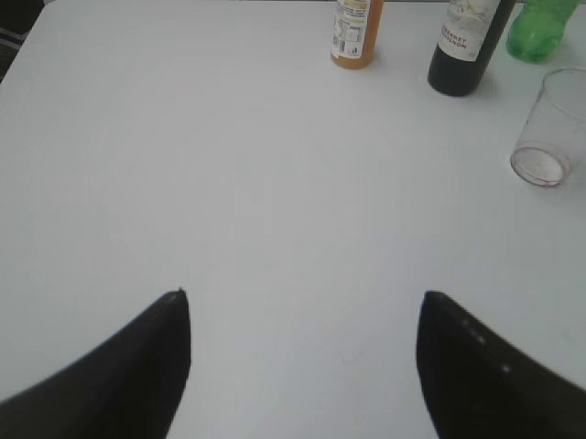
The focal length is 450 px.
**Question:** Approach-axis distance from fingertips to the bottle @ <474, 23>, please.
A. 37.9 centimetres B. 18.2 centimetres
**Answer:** A

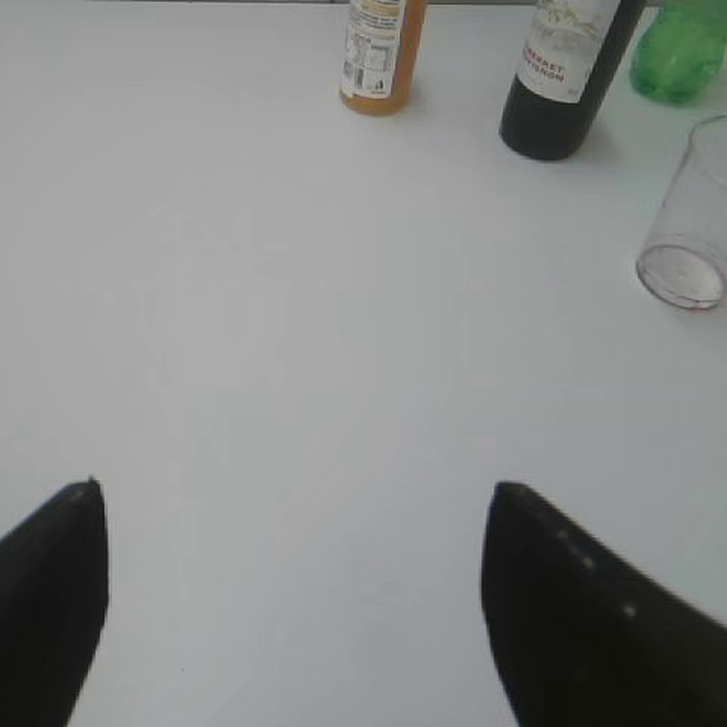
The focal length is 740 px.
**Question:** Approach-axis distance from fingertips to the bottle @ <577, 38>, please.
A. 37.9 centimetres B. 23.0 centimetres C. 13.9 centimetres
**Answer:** A

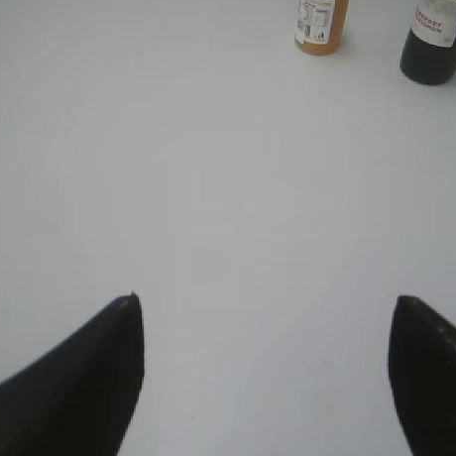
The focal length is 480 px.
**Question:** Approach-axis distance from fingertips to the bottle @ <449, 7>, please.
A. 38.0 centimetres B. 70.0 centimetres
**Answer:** A

